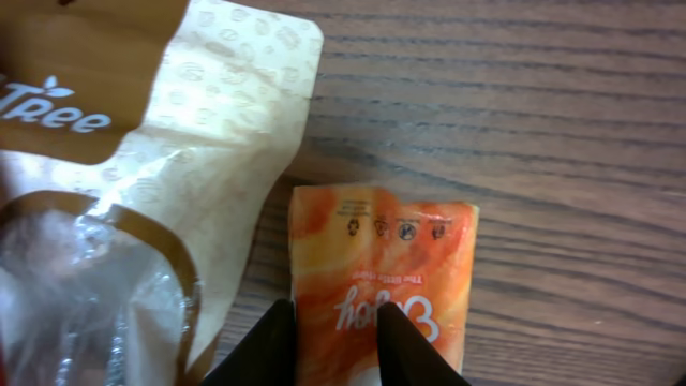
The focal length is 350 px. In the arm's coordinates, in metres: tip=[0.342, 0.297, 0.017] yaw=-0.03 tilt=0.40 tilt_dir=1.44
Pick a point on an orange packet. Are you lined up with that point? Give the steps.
Orange packet: pixel (382, 250)
Spot straight below the gripper: (339, 319)
Offset right in the picture ≈ 0.010 m
Offset up in the picture ≈ 0.019 m
Picture right, in the arm's axes = (cos(yaw), sin(yaw)) = (cos(-0.03), sin(-0.03)) = (1.000, -0.030)
Picture up, in the arm's axes = (-sin(yaw), cos(yaw)) = (0.030, 1.000)
Move = offset right · picture right + offset up · picture up = 0.010 · (1.000, -0.030) + 0.019 · (0.030, 1.000) = (0.011, 0.019) m
New position = tip + move = (0.342, 0.297) + (0.011, 0.019) = (0.353, 0.316) m
Distance to move = √(0.011² + 0.019²) = 0.022 m
Lined up (within 0.02 m)? 0.022 ≥ 0.02, so no
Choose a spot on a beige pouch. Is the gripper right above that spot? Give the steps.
Beige pouch: pixel (155, 87)
Spot straight below the gripper: (339, 319)
Offset right in the picture ≈ -0.053 m
Offset up in the picture ≈ 0.063 m
Picture right, in the arm's axes = (cos(yaw), sin(yaw)) = (cos(-0.03), sin(-0.03)) = (1.000, -0.030)
Picture up, in the arm's axes = (-sin(yaw), cos(yaw)) = (0.030, 1.000)
Move = offset right · picture right + offset up · picture up = -0.053 · (1.000, -0.030) + 0.063 · (0.030, 1.000) = (-0.051, 0.065) m
New position = tip + move = (0.342, 0.297) + (-0.051, 0.065) = (0.291, 0.362) m
Distance to move = √((-0.051)² + 0.065²) = 0.083 m
Lined up (within 0.02 m)? 0.083 ≥ 0.02, so no
